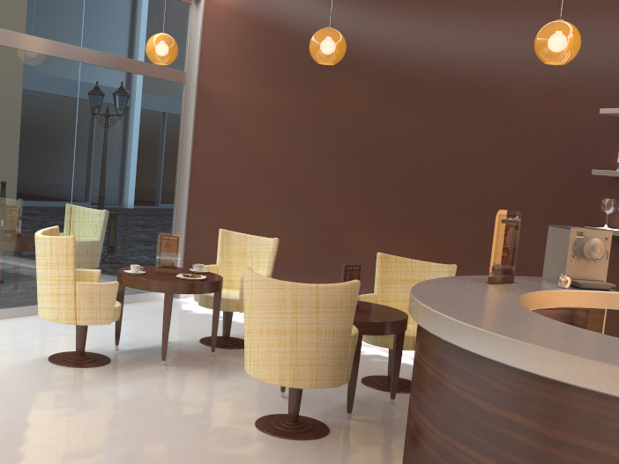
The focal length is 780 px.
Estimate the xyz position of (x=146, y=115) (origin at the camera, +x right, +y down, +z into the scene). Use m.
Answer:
(-1.78, -1.27, 8.49)

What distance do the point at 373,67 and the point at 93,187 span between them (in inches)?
121

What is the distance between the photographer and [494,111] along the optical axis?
6.88 meters

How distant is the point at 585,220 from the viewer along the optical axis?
6.19m

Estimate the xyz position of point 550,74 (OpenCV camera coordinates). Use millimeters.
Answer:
(1958, -1282, 6489)

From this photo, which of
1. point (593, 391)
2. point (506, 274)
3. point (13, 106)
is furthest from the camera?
point (13, 106)

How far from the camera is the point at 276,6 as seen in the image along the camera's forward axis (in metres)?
8.40

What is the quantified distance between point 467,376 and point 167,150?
6341 mm

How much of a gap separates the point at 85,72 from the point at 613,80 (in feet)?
15.8

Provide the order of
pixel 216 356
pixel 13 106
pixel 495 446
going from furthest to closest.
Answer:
1. pixel 13 106
2. pixel 216 356
3. pixel 495 446

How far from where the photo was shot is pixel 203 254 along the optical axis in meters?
9.00

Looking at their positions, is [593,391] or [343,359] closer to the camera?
[593,391]

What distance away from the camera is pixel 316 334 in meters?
4.56

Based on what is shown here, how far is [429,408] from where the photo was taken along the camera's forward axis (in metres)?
3.38

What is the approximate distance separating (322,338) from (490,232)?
2816mm

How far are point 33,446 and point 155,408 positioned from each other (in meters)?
0.99

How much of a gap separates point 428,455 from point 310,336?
1358 mm

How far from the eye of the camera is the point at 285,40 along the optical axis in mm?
8344

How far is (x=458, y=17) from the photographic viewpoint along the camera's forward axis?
714 cm

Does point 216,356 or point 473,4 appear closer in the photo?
point 216,356

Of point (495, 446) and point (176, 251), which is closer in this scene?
point (495, 446)

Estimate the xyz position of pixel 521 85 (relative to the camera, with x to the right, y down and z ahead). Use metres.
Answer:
(1.78, -1.23, 6.69)

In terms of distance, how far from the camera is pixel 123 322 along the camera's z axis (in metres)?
7.57
